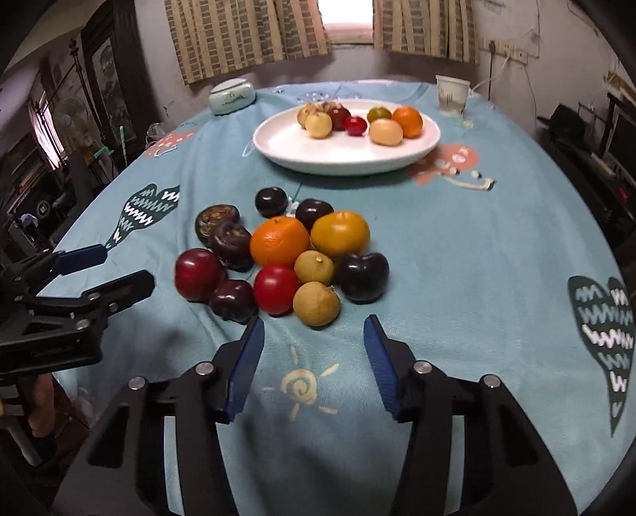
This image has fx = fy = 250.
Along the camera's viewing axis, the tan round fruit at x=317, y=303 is 0.141 metres out.
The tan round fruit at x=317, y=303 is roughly 0.028 metres across.
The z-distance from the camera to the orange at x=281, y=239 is 0.169 metres.
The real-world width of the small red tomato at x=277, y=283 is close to 0.028 metres.
